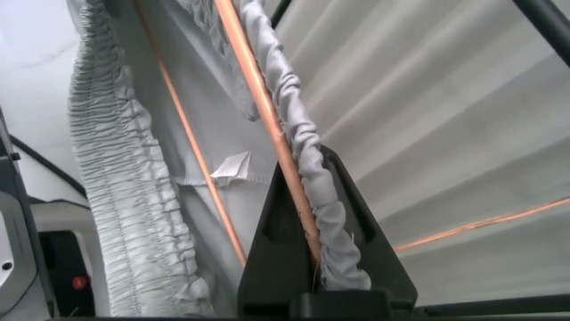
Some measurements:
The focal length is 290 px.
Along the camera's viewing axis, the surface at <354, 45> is 47.0in out.
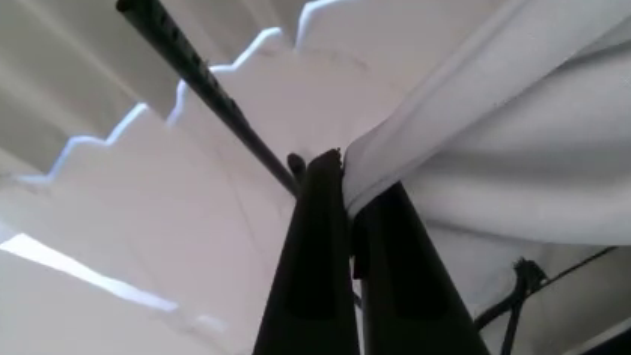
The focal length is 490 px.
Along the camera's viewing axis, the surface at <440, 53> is 47.0in out.
